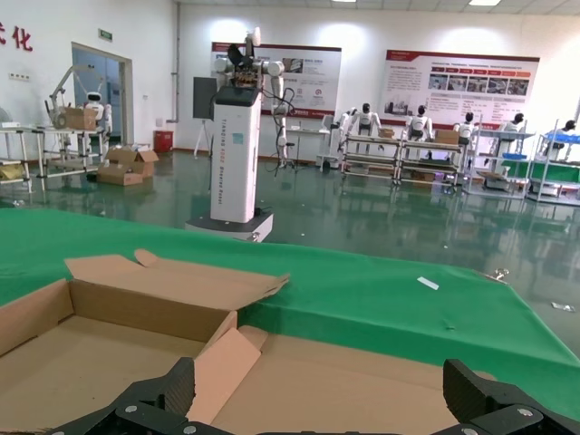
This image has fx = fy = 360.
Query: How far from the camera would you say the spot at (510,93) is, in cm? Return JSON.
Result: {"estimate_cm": 600.8}
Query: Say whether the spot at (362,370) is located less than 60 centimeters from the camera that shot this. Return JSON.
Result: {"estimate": true}
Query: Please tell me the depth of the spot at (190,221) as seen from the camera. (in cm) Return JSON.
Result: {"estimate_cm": 258.4}
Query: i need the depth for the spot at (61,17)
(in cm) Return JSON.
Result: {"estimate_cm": 485.4}
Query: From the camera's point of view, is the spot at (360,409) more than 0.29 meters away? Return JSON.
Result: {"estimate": true}
